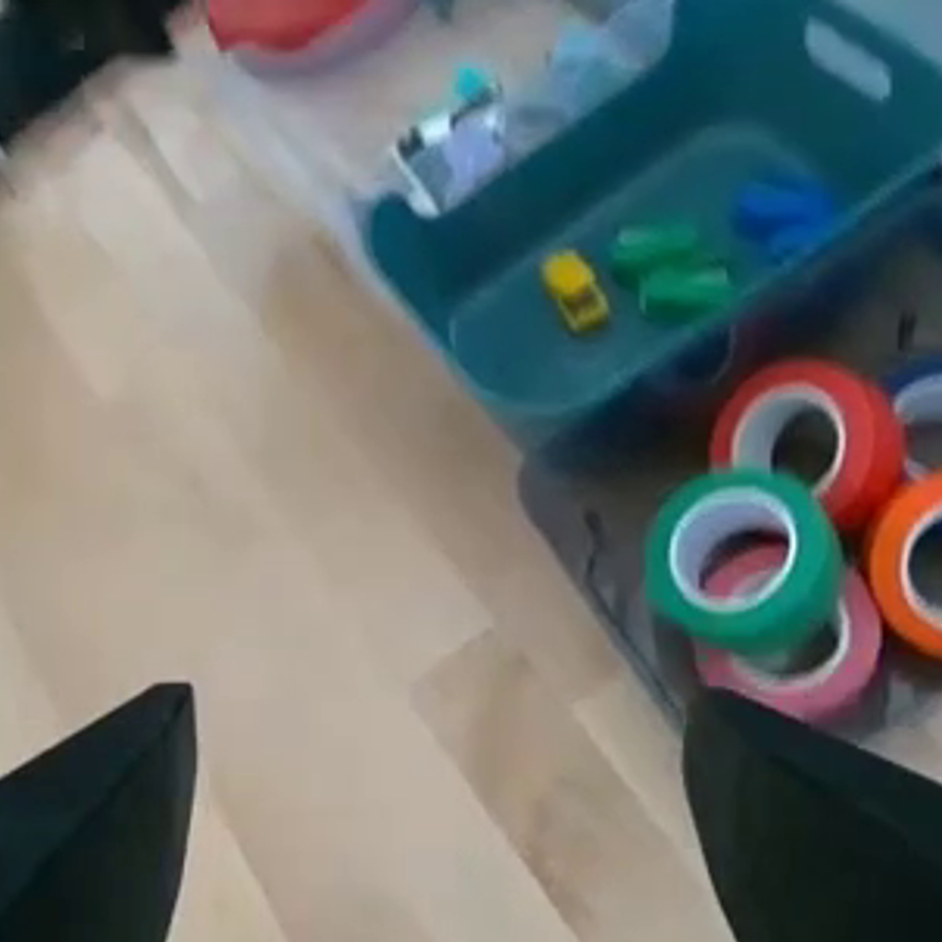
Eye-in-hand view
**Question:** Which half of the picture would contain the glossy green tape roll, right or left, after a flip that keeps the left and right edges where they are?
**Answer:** right

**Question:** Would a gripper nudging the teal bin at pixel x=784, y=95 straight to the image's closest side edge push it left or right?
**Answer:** right

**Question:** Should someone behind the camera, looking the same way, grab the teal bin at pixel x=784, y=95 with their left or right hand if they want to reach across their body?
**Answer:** left

